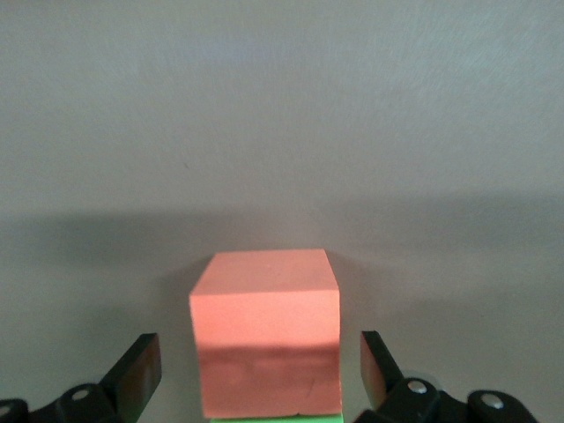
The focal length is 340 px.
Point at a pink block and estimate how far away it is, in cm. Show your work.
Pixel: (265, 306)
Edges: (195, 336), (339, 331)
Apparent span = √((339 − 195)² + (336 − 331)²) = 144 px
Real span ≈ 6.0 cm
Distance = focal length × real span ÷ apparent span = 340 × 6.0 ÷ 144 = 14.2 cm
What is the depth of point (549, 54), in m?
0.173
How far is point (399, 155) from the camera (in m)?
0.184
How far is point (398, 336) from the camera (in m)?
0.201
